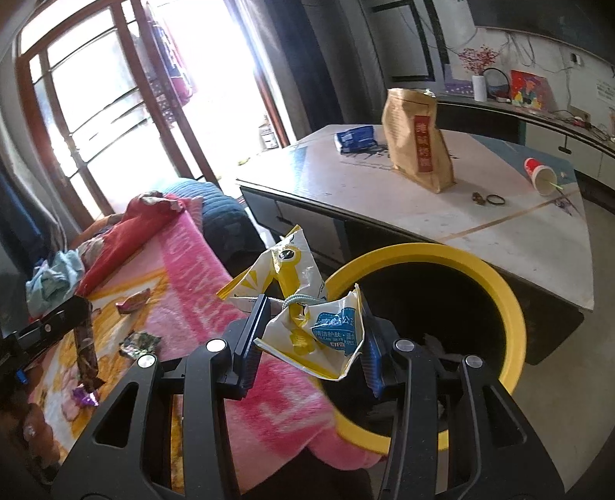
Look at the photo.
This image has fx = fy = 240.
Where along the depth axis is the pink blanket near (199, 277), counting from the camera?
The camera is separated from the pink blanket near (199, 277) by 0.326 metres.
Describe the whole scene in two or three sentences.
A black two-fingered gripper holds a crumpled yellow and white wrapper in front of a dark bin with a yellow rim. To the left, a pink and yellow blanket lies with wrappers on it near a bright window. Behind the bin is a table with a paper bag and a tipped cup, and a counter runs along the wall at the back.
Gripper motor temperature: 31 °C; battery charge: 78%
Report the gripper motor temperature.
The gripper motor temperature is 31 °C.
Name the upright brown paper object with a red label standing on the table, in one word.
Bag
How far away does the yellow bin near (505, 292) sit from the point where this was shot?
The camera is separated from the yellow bin near (505, 292) by 0.209 metres.
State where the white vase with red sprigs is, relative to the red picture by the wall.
The white vase is next to the red picture, to its left on the counter.
